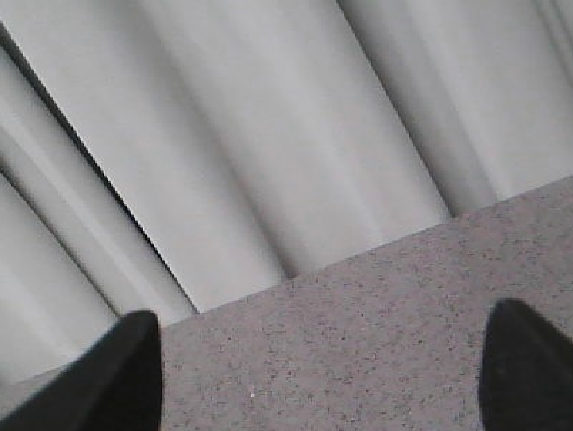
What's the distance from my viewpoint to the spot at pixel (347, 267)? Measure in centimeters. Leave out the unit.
64.9
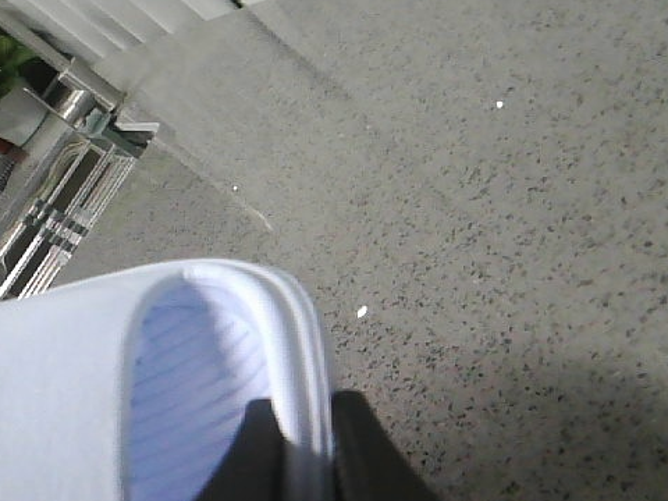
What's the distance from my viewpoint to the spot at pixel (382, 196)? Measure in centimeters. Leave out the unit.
39.9
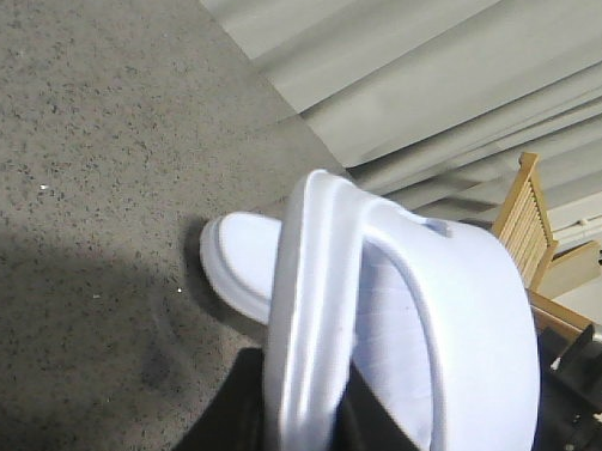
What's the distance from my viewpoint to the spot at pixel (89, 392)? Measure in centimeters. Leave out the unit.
28.1
